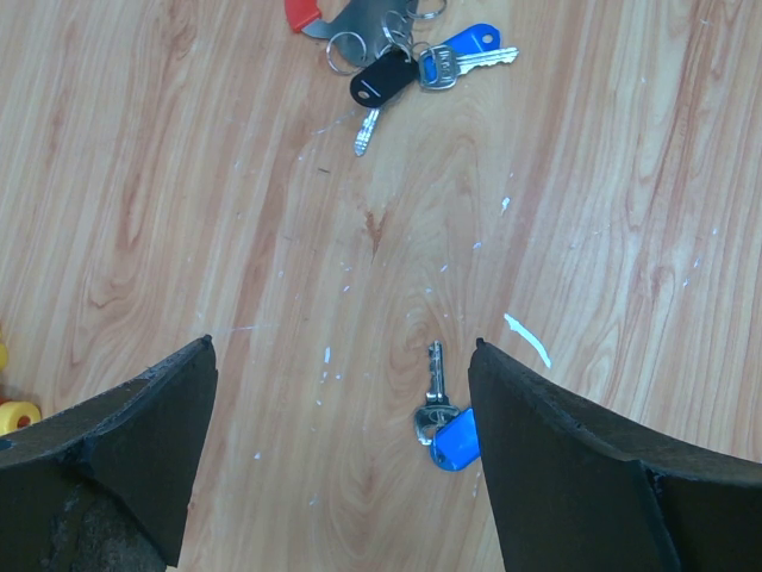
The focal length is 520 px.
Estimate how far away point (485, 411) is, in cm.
13.1
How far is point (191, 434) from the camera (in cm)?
12.3
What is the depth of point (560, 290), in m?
0.26
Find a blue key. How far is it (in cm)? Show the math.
Location: (455, 452)
Edges: (445, 425), (472, 460)
Apparent size = √((472 − 445)² + (460 − 425)²) = 44 px
Actual size ≈ 2.1 cm
Depth = focal length × actual size / apparent size = 520 × 2.1 / 44 = 24.8 cm
